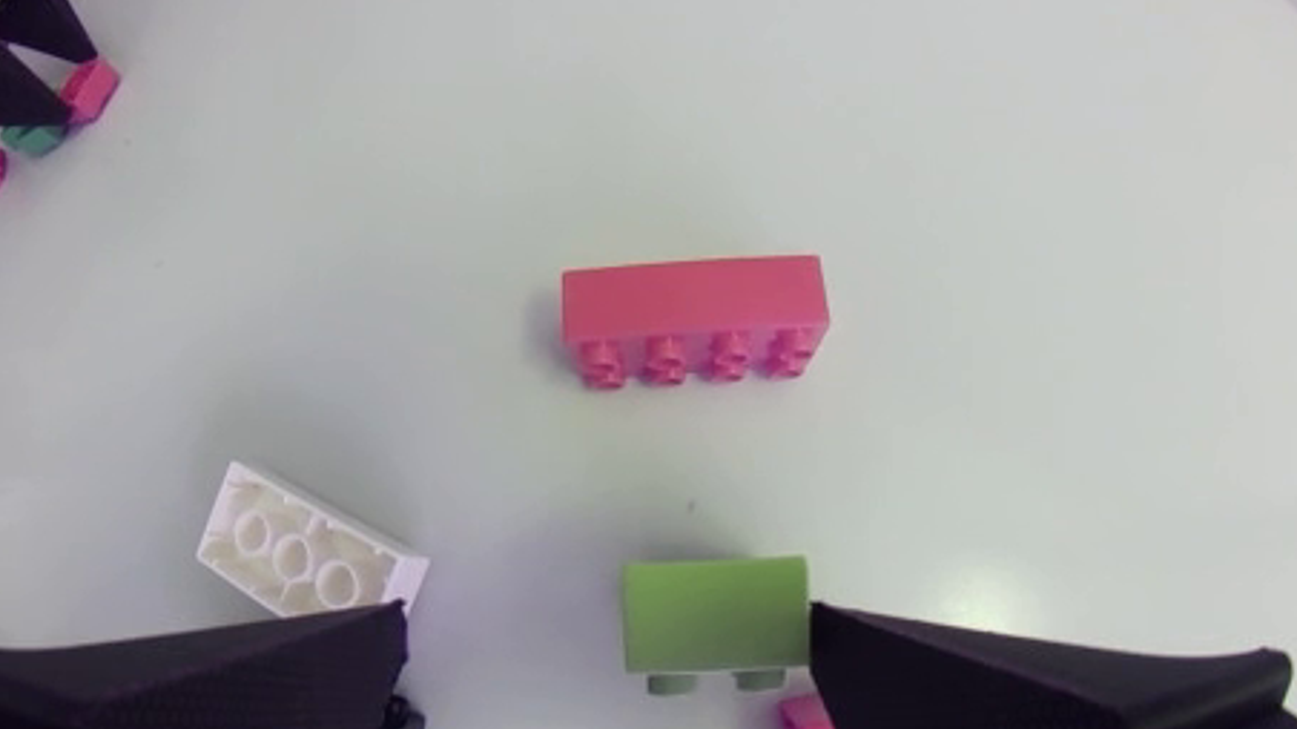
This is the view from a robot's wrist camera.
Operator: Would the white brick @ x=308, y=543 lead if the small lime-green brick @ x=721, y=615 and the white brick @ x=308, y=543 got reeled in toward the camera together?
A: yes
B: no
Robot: B
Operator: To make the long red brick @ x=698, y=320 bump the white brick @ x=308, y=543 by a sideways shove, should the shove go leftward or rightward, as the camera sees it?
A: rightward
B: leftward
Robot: B
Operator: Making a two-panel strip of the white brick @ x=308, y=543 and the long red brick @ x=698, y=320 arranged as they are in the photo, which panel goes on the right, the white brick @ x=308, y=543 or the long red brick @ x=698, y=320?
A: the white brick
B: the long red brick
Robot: B
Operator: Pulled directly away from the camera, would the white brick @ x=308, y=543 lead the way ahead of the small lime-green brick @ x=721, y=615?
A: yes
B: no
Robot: A
